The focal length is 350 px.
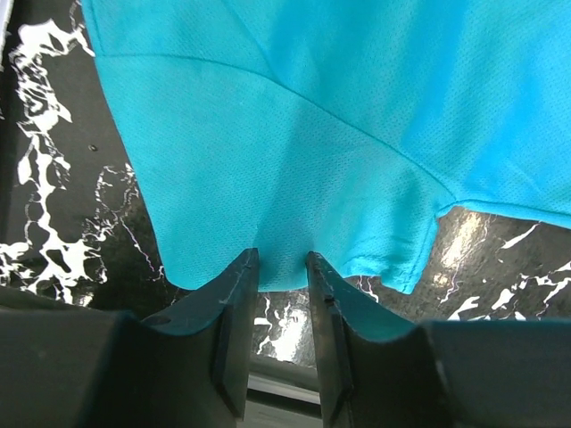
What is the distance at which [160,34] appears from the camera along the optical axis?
0.471 ft

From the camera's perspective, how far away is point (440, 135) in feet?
0.476

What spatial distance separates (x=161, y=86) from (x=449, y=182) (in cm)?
13.2

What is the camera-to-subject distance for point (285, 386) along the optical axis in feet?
0.791

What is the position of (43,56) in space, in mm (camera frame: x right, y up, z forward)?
(-111, 73, 157)

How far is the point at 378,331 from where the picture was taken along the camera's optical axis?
0.224ft

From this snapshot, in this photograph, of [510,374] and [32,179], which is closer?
[510,374]

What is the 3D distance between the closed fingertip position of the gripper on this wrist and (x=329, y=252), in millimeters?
28

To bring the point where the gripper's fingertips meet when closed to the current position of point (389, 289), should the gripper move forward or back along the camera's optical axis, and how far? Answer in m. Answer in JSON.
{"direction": "forward", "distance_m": 0.047}

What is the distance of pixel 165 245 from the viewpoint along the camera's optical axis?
0.174 meters

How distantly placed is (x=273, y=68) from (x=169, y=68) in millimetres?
45

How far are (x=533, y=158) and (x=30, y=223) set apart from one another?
26.0 centimetres

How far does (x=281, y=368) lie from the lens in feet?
0.749

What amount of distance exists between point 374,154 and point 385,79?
3.1 centimetres

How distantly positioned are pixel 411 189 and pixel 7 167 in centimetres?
20.5

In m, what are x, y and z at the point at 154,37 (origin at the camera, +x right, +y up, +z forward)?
(-0.055, 0.075, 0.144)

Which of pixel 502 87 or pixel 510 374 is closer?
pixel 510 374

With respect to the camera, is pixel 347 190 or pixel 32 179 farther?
pixel 32 179

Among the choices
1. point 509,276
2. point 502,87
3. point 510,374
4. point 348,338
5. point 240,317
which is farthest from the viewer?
point 509,276

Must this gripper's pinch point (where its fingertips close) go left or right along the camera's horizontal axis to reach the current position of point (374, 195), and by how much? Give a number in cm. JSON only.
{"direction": "right", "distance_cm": 4.1}

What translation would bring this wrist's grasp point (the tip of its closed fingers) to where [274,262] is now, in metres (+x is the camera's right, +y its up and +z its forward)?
(-0.004, -0.002, 0.015)

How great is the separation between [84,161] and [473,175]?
0.187 metres

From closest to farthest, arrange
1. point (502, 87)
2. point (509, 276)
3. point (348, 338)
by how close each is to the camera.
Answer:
point (348, 338) → point (502, 87) → point (509, 276)

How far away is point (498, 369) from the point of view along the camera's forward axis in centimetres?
3.1

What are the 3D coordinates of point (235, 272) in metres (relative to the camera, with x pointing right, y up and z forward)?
(-0.017, -0.018, 0.114)

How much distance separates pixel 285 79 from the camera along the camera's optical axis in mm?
146

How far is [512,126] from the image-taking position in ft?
0.484
